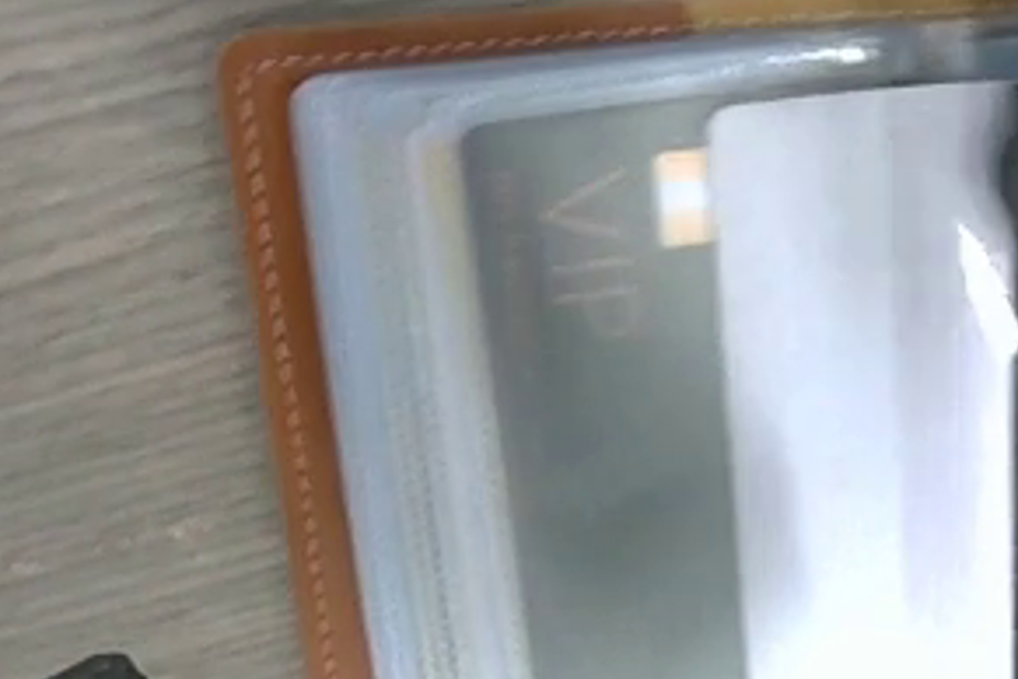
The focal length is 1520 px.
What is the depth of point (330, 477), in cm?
20.2
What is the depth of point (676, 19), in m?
0.187
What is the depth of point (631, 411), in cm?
17.7
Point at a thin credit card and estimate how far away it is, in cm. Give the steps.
Position in the image: (585, 183)
Edges: (507, 460), (725, 432)
Size in pixels = sqrt((725 - 507)**2 + (460 - 432)**2) = 220 px
True size ~ 2.6 cm
Distance = focal length * true size / size in pixels = 1520 * 2.6 / 220 = 18.0 cm
